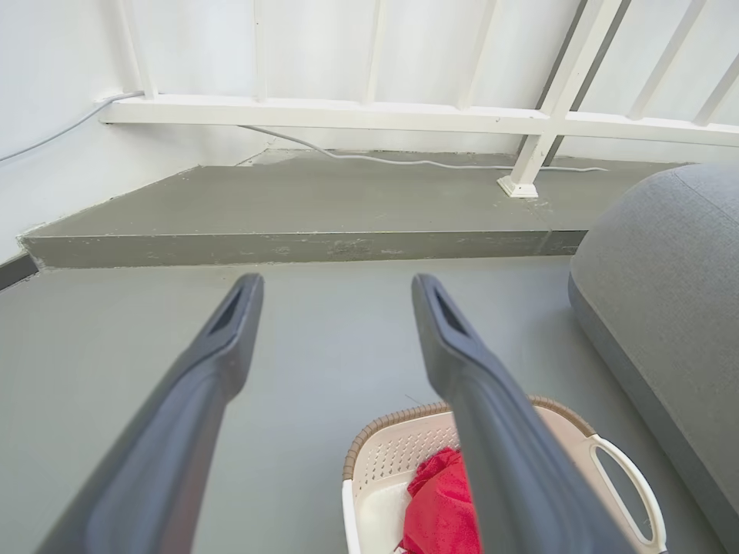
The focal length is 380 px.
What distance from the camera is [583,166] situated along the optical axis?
107.1cm

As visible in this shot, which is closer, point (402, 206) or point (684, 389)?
point (684, 389)

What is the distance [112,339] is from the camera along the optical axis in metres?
0.55

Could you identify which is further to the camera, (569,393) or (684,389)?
(569,393)

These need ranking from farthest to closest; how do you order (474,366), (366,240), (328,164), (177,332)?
(328,164) > (366,240) > (177,332) > (474,366)

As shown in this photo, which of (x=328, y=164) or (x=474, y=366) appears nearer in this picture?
(x=474, y=366)

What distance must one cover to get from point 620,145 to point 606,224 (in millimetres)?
678

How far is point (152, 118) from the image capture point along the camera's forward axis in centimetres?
59.9

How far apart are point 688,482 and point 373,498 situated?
1.328 ft

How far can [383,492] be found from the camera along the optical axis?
47.8cm

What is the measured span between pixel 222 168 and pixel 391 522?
2.433 feet

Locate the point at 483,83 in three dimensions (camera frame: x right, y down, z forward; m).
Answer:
(0.274, -0.470, 0.925)

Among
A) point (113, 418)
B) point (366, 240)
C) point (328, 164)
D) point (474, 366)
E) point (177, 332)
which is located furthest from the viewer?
point (328, 164)

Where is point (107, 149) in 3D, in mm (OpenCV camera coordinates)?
(-472, -231, 612)

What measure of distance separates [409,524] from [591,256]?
476 millimetres

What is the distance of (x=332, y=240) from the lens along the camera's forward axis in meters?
0.72

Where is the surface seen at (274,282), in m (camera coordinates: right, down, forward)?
(-0.178, 0.011, 0.689)

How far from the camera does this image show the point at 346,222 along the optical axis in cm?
73.5

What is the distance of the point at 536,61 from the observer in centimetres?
92.1

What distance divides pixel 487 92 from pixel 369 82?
42.6cm

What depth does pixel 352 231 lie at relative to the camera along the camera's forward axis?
72.0cm

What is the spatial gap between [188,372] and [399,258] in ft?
2.37

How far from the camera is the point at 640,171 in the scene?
111.8 cm
